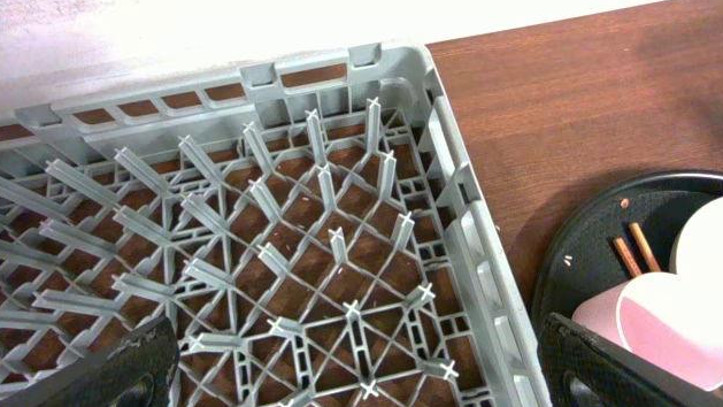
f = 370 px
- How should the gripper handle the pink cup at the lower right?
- It should grasp the cup gently by its sides and lift it slowly, keeping clear of the neighbouring items.
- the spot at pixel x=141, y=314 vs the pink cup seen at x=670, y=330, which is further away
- I think the spot at pixel x=141, y=314.
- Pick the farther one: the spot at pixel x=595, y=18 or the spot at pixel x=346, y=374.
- It would be the spot at pixel x=595, y=18.
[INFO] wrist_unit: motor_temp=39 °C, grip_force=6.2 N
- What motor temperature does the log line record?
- The log line records a motor temperature of 39 °C.
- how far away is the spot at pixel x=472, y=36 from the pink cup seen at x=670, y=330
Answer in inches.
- Somewhere around 14.6in.
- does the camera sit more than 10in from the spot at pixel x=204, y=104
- Yes.
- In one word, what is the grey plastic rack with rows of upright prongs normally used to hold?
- Dishes
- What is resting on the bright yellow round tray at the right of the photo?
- The tray is black, not yellow.
